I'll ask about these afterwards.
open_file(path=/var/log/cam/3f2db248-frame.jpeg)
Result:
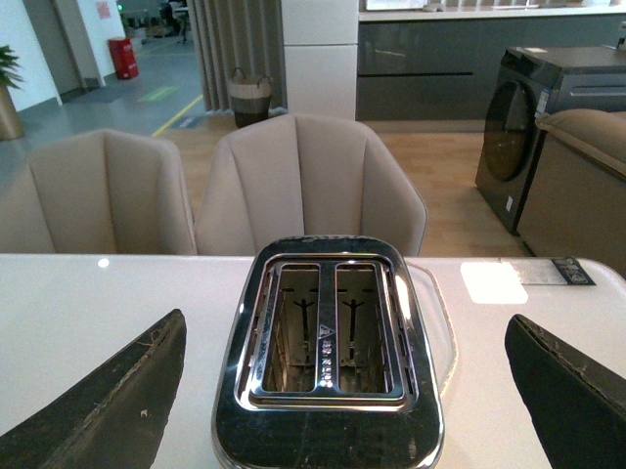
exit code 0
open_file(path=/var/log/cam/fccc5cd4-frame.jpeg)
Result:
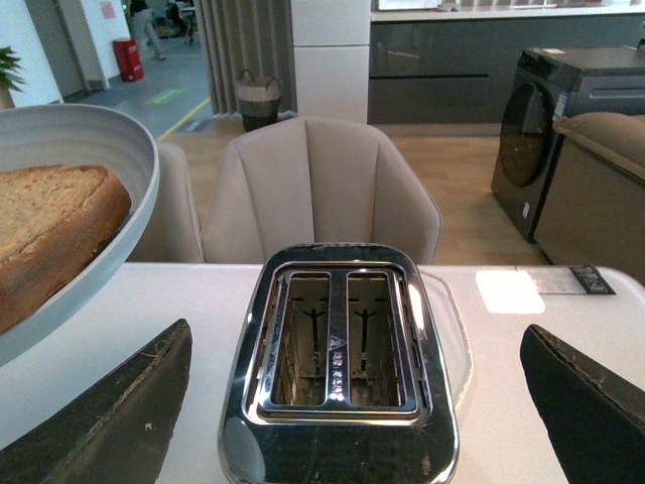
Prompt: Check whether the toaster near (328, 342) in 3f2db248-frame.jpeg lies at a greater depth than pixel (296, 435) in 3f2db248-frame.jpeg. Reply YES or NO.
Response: YES

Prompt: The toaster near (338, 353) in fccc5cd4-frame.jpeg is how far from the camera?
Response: 29.9 centimeters

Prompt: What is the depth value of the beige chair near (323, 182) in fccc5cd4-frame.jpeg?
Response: 90.7 centimeters

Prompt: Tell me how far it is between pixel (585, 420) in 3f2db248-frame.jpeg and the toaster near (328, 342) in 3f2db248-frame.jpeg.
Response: 23.3 centimeters

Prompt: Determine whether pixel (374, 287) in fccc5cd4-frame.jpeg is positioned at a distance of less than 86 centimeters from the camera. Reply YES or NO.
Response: YES

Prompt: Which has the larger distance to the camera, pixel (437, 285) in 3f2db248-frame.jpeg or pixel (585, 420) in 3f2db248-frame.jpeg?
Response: pixel (437, 285) in 3f2db248-frame.jpeg

